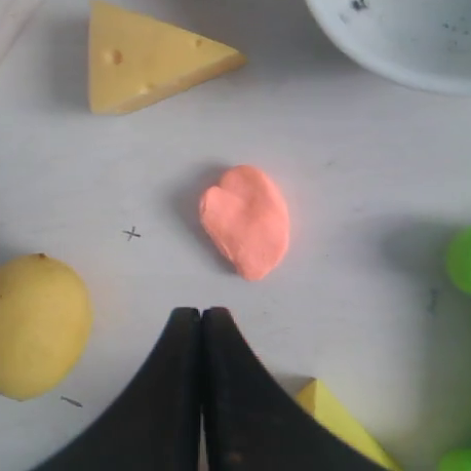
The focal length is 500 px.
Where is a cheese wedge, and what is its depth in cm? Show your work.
Pixel: (144, 60)
Edge pixels: (90, 57), (245, 59)
Span in the image = sqrt((245 - 90)**2 + (59 - 57)**2) = 155 px
True span ~ 7.2 cm
Depth = focal length * true span / span in the image = 500 * 7.2 / 155 = 23.2 cm
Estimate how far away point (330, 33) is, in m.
0.187
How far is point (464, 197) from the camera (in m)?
0.230
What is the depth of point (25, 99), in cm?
28.3
